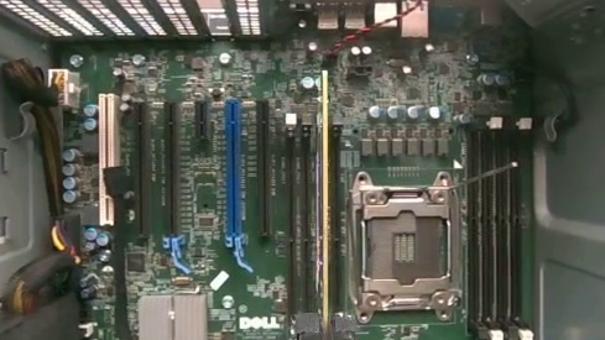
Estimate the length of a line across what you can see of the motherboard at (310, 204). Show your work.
Actual size ≈ 31.4 cm
Endpoints: (78, 215), (531, 195)
Apparent size = √((531 − 78)² + (215 − 195)²) = 453 px
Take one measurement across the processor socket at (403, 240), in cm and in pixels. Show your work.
Actual size ≈ 8.4 cm
Endpoints: (403, 187), (405, 310)
Apparent size = √((405 − 403)² + (310 − 187)²) = 123 px
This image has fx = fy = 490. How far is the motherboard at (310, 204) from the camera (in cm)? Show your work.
Depth = focal length × actual size / apparent size = 490 × 31.4 / 453 = 34.0 cm
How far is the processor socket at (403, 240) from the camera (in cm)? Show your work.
Depth = focal length × actual size / apparent size = 490 × 8.4 / 123 = 33.5 cm
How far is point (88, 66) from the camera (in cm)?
33.1
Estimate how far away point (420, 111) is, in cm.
33.8
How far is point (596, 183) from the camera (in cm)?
28.3
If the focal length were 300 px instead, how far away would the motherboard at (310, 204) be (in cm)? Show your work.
Depth = focal length × actual size / apparent size = 300 × 31.4 / 453 = 20.8 cm
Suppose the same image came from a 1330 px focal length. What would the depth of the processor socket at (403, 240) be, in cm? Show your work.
Depth = focal length × actual size / apparent size = 1330 × 8.4 / 123 = 90.8 cm
